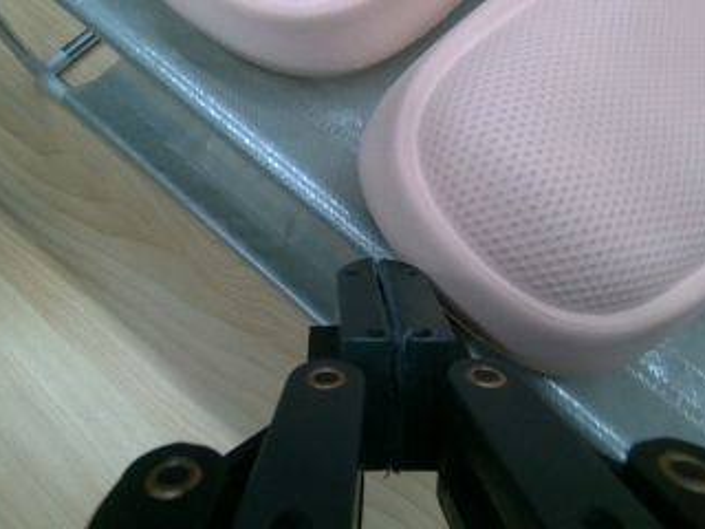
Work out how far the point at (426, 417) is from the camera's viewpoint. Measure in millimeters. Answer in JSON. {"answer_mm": 82}
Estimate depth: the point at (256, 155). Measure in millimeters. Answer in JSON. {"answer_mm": 127}
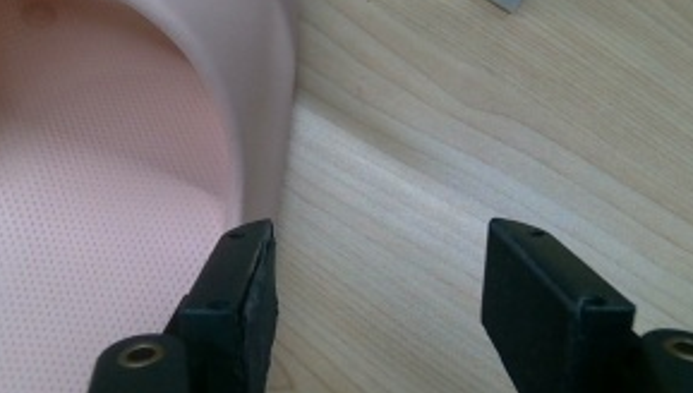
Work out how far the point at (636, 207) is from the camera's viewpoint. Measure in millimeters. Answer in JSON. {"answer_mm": 197}
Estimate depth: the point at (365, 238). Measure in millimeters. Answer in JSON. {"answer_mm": 182}
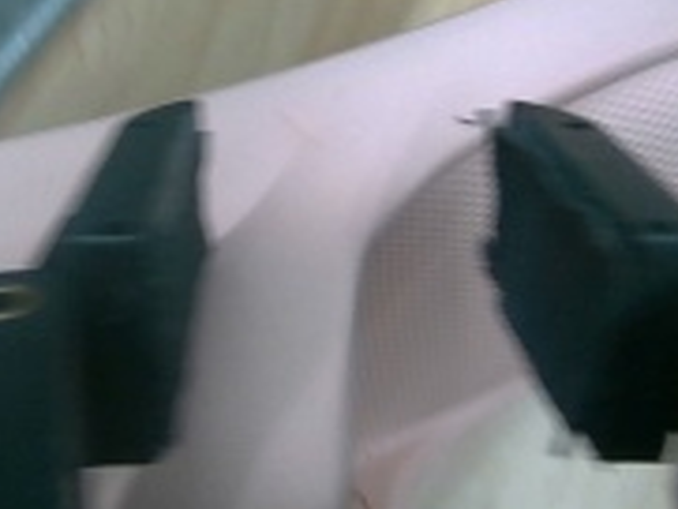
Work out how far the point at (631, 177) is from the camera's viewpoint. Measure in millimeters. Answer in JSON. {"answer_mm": 92}
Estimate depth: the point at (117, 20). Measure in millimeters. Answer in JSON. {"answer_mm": 229}
